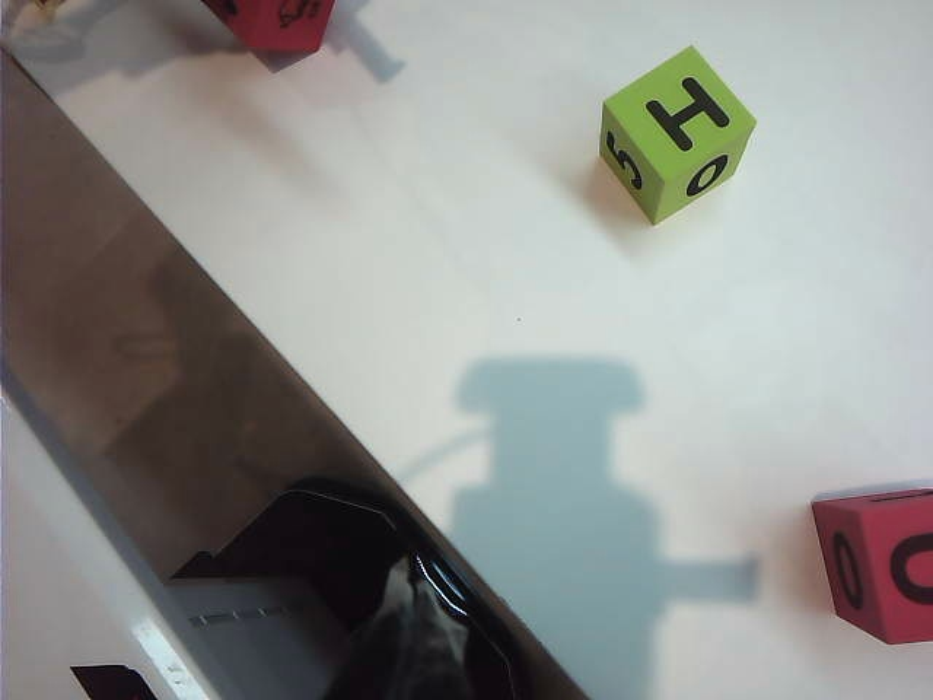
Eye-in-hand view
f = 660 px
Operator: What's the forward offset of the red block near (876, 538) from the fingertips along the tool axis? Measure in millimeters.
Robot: Around 121 mm.
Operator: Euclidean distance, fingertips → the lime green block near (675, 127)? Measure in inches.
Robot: Around 10.7 in.
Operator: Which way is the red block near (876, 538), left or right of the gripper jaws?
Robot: Right.
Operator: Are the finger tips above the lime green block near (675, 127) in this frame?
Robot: No.
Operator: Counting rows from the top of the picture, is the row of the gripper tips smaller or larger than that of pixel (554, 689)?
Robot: Smaller.
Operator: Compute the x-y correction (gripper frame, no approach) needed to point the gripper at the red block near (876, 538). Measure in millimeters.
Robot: Right by 161 mm / down by 114 mm.
